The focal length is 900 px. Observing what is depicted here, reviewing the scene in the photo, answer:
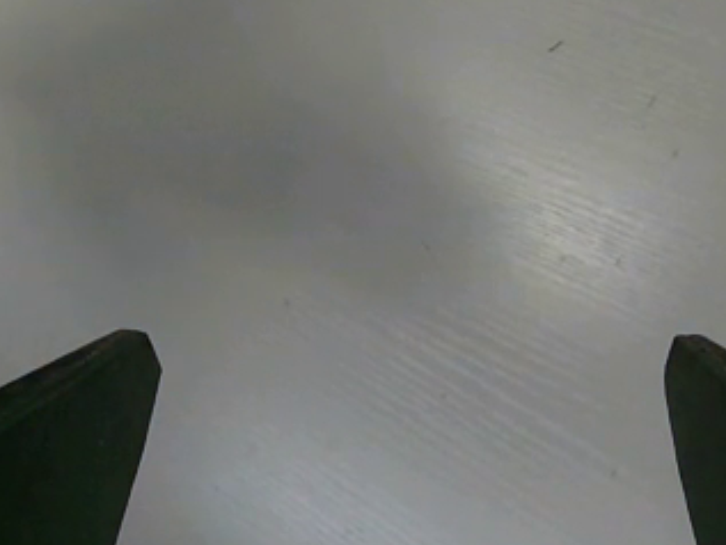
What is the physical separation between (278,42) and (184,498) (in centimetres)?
21.6

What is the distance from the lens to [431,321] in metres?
0.374

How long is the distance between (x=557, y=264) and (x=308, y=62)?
15.3 cm

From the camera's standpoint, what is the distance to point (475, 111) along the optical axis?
37.4 centimetres

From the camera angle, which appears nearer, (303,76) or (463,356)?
(463,356)

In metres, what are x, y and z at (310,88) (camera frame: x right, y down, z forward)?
(-0.024, -0.085, 0.415)

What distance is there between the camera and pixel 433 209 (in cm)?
37.9

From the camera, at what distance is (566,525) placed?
34.0 cm

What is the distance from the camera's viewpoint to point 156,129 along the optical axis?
0.454 m

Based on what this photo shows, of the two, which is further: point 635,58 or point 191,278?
point 191,278

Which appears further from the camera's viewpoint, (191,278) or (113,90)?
(113,90)

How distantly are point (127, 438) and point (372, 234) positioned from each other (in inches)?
10.05

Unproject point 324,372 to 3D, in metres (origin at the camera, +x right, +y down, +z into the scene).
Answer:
(-0.016, 0.043, 0.396)

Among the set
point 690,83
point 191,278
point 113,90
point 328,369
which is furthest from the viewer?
point 113,90

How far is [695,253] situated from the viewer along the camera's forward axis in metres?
0.326

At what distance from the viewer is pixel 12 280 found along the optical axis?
0.490 metres

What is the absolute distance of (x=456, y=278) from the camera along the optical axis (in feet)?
1.217

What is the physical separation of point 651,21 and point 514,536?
20.9 cm

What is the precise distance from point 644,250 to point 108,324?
0.863ft

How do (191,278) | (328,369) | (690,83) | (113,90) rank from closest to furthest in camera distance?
(690,83) < (328,369) < (191,278) < (113,90)

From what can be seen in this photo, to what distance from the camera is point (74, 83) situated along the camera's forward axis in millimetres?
484

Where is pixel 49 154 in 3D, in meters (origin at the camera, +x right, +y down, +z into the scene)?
(-0.165, -0.063, 0.488)

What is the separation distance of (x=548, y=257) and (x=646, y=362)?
0.184 feet
